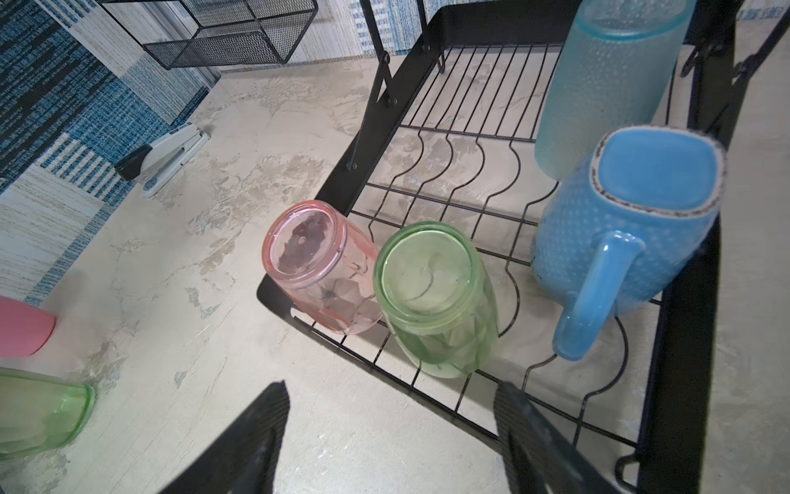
(1) A person faces the camera. To push the peach-pink cup seen at x=317, y=266 toward the light-blue mug, which way should they slide it, their right or left?
Solution: Left.
(2) If the robot clears objects from left to right in the image, which does it pick first, the peach-pink cup seen at x=317, y=266 or the light-blue mug?
Solution: The peach-pink cup.
